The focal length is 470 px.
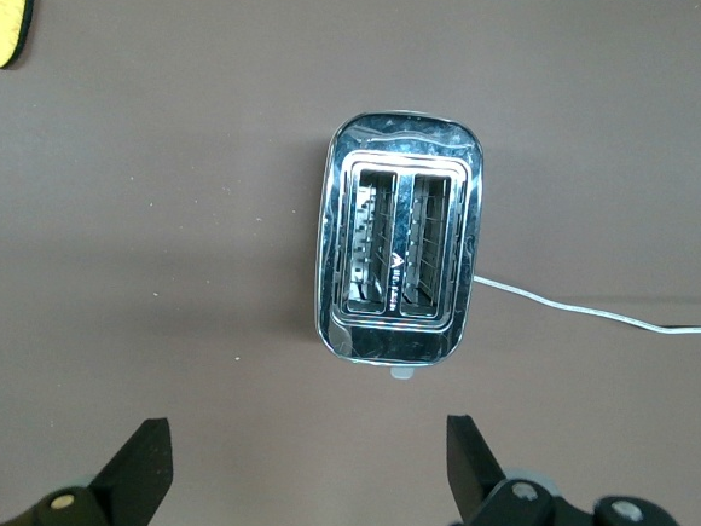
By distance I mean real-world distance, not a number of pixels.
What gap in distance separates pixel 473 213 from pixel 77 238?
0.513 meters

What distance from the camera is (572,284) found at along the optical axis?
64.7 centimetres

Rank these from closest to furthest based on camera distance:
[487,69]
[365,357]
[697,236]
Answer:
[365,357] → [487,69] → [697,236]

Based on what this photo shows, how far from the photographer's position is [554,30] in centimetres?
59.9

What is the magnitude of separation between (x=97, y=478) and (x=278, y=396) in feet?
1.840

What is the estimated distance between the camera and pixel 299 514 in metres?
0.682

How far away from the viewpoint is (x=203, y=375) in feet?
2.128

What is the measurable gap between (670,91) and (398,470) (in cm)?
63.5

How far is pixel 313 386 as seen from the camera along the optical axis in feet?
2.152

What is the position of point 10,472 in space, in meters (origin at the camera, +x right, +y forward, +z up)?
(-0.488, 0.658, -0.300)

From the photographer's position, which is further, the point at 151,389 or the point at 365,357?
the point at 151,389

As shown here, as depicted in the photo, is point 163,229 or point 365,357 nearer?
point 365,357

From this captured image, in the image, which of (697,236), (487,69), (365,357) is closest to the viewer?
(365,357)

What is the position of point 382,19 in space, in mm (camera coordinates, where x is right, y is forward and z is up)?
(41, 591, 311)

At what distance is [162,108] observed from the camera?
59.8 cm

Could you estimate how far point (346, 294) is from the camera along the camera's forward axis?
46.0 centimetres

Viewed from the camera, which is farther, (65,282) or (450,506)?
(450,506)

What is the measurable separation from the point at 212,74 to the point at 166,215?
0.195 m

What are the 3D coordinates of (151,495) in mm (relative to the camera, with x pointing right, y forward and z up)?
(-58, 135, -68)

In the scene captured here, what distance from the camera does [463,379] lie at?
66.2cm

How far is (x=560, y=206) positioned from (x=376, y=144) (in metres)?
0.326

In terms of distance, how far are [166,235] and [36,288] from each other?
19.5 cm

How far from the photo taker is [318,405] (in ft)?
2.166
